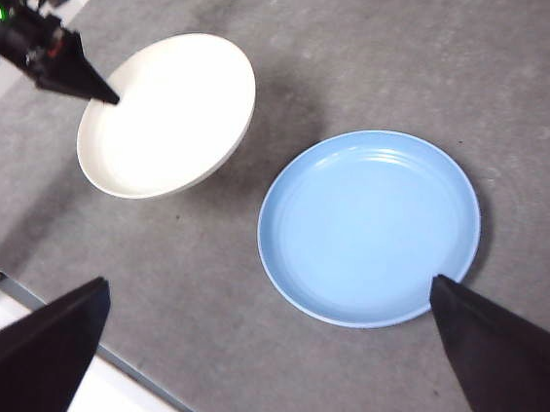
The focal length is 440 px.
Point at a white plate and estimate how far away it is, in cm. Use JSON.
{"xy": [178, 122], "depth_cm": 45.4}
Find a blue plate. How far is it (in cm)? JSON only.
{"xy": [371, 214], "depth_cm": 42.2}
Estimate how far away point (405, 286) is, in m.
0.377
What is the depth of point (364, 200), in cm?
43.1
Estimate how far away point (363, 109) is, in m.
0.496
